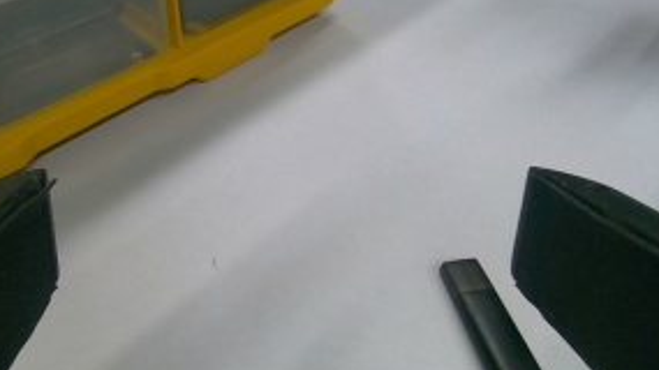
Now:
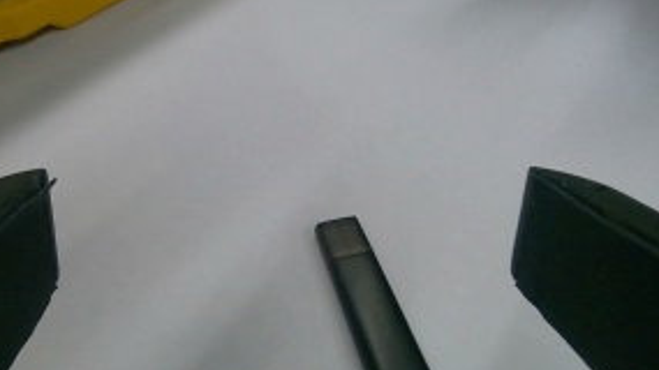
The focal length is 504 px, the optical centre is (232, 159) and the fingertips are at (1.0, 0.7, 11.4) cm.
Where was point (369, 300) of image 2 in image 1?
[494, 329]
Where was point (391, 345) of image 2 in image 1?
[518, 368]
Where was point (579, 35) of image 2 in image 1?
out of view
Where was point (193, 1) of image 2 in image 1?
[311, 62]
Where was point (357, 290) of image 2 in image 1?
[482, 320]
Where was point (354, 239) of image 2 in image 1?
[477, 277]
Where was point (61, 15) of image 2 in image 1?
[204, 70]
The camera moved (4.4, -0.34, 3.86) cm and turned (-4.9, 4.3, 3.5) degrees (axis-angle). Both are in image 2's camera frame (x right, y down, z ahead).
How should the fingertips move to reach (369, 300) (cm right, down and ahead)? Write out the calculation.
In image 1: (494, 329)
Lens distortion: small
Without the rotation = (494, 329) rotated by (4.9, -4.3, -3.5) degrees = (450, 263)
Disparity in x = 450 − 369 = 81 px
Pixels from centre = 450 − 232 = 218 px
Depth = (focal length × move right − pixels from centre × move ahead) ÷ disparity = (504 × 4.4 − 218 × 3.86) ÷ 81 = (2217.6 − 841.48) ÷ 81 = 1376.12 ÷ 81 = 17.0 cm
Right of the camera = (x − centre x) × depth ÷ focal length = (369 − 232) × 17.0 ÷ 504 = 4.6 cm
Down from the camera = (y − centre y) × depth ÷ focal length = (300 − 159) × 17.0 ÷ 504 = 4.8 cm
Offset = (right, down, depth) − fingertips = (4.6, 4.8, 17.0) − (1.0, 0.7, 11.4) = (3.6, 4.1, 5.6) cm
Between the fingers? no
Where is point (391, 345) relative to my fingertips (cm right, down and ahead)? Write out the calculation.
In image 1: (518, 368)
Lens distortion: small
Without the rotation = (518, 368) rotated by (4.9, -4.3, -3.5) degrees = (473, 297)
Disparity in x = 473 − 391 = 82 px
Pixels from centre = 473 − 232 = 241 px
Depth = (focal length × move right − pixels from centre × move ahead) ÷ disparity = (504 × 4.4 − 241 × 3.86) ÷ 82 = (2217.6 − 930.26) ÷ 82 = 1287.34 ÷ 82 = 15.7 cm
Right of the camera = (x − centre x) × depth ÷ focal length = (391 − 232) × 15.7 ÷ 504 = 5.0 cm
Down from the camera = (y − centre y) × depth ÷ focal length = (345 − 159) × 15.7 ÷ 504 = 5.8 cm
Offset = (right, down, depth) − fingertips = (5.0, 5.8, 15.7) − (1.0, 0.7, 11.4) = (4.0, 5.1, 4.3) cm
Between the fingers? no
